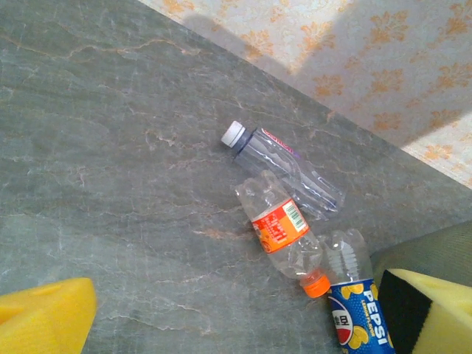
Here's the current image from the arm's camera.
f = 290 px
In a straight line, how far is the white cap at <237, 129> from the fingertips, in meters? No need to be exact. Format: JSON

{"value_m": 0.29}

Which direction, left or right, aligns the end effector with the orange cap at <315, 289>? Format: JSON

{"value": "right"}

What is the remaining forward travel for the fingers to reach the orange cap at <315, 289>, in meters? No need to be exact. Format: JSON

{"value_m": 0.17}

